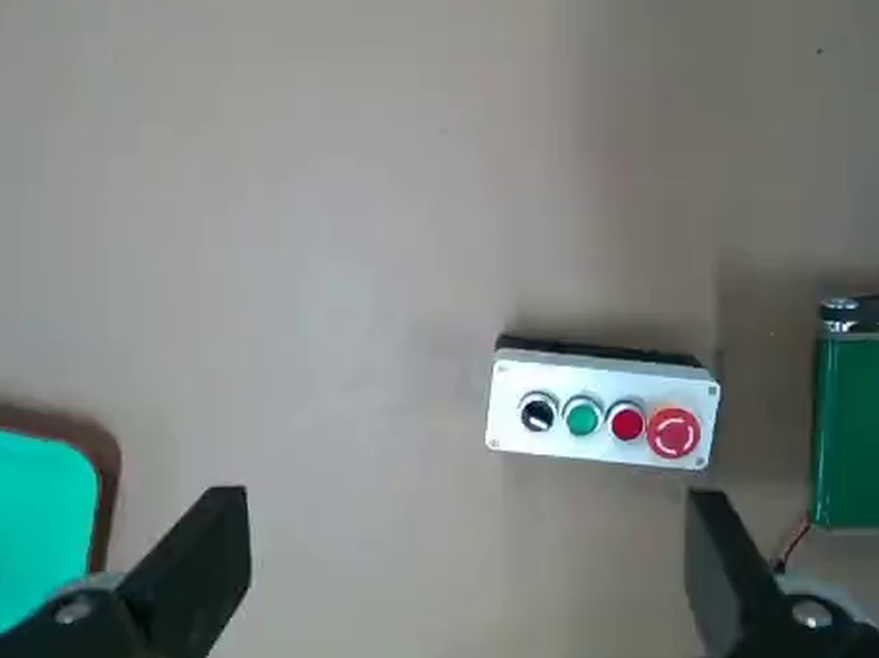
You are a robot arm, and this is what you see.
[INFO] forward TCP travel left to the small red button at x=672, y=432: 14.7 in
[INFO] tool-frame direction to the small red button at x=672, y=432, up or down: down
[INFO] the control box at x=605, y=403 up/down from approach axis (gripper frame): 4.2 in down
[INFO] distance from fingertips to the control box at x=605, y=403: 16.1 in
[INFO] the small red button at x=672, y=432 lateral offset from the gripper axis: 4.7 in to the right
